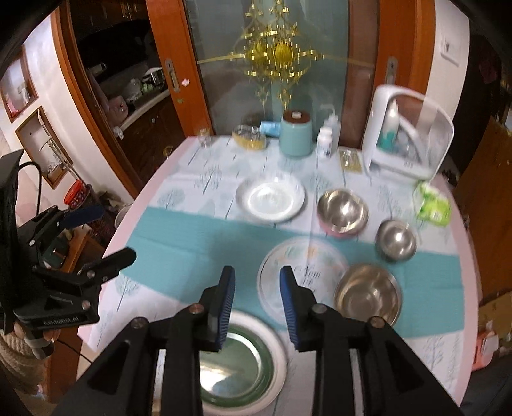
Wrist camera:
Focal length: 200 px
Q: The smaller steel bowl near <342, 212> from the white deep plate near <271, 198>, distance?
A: ~0.190 m
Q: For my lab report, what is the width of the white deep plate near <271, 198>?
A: ~0.179 m
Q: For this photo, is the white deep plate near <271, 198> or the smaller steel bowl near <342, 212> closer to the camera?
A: The smaller steel bowl
